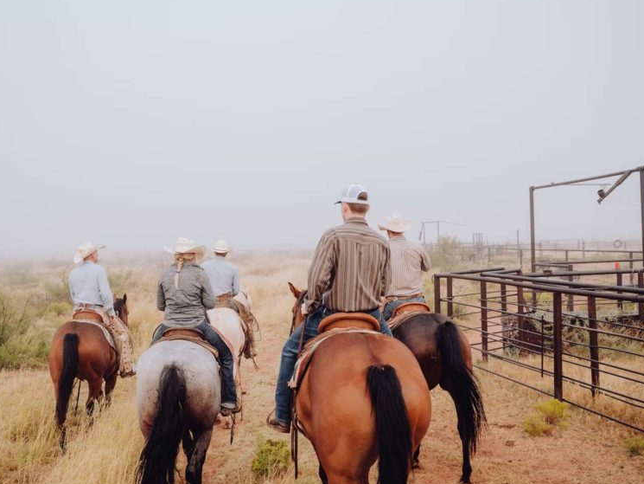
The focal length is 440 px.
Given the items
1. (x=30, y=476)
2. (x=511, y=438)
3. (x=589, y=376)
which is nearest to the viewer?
(x=30, y=476)

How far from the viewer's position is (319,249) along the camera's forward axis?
3.64 meters

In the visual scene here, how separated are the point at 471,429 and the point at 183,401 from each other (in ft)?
9.81

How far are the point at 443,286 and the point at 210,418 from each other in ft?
58.8

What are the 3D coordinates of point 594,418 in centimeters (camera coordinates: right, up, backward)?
(346, -228, -591)

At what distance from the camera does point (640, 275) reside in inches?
361

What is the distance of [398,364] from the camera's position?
9.96 ft

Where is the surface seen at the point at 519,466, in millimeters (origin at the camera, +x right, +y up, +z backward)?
(2159, -2482, -4996)

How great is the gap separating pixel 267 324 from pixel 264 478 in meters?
9.55

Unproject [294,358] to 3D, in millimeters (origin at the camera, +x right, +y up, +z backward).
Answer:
(-260, -1053, -3903)

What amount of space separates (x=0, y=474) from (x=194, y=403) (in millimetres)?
2781

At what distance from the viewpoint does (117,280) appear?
16798mm

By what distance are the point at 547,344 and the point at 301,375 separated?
7.38m

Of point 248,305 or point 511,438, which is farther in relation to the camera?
point 248,305

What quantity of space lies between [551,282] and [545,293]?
40.3 ft

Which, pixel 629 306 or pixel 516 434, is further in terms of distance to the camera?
pixel 629 306

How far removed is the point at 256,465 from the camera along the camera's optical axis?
468cm

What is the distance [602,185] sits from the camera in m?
10.8

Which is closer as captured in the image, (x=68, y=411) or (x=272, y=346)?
(x=68, y=411)

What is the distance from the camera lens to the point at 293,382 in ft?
11.3

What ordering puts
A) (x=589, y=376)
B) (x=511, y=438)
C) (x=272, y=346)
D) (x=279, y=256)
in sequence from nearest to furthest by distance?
(x=511, y=438)
(x=589, y=376)
(x=272, y=346)
(x=279, y=256)

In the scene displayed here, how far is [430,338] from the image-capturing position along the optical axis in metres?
4.93

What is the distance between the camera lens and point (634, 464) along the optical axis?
4.87m
